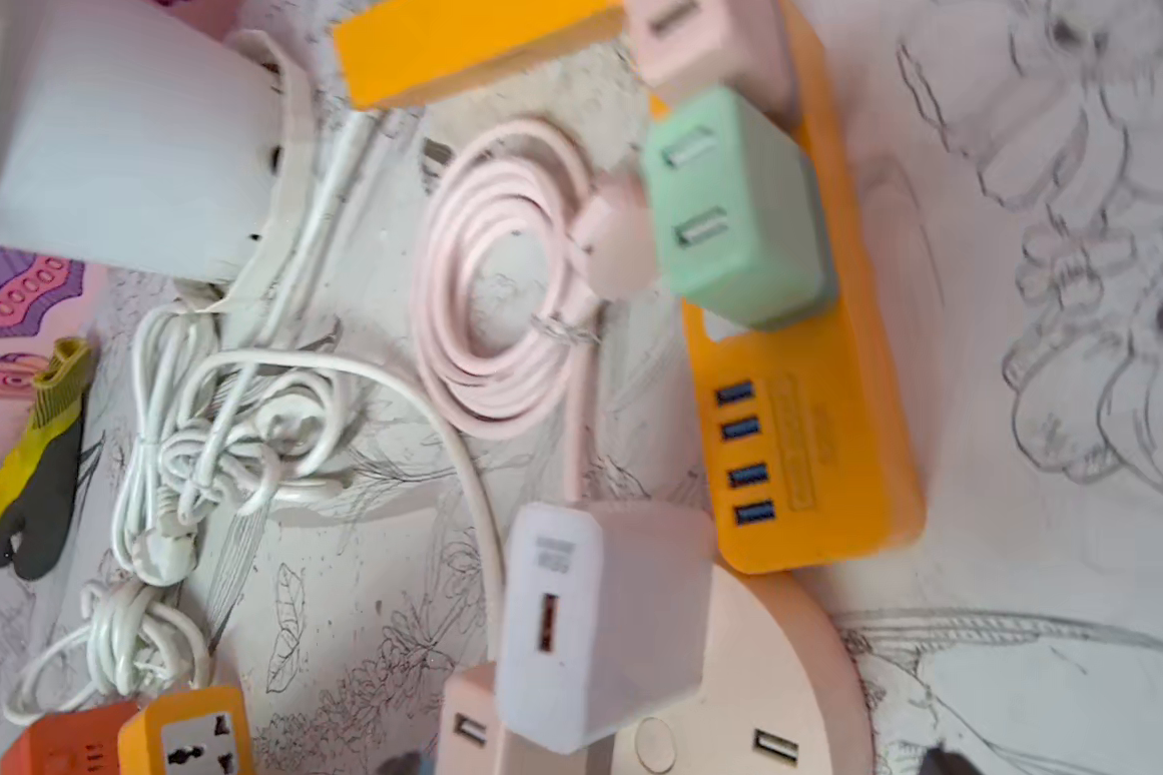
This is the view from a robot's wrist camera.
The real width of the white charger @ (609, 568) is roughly 5.5 centimeters.
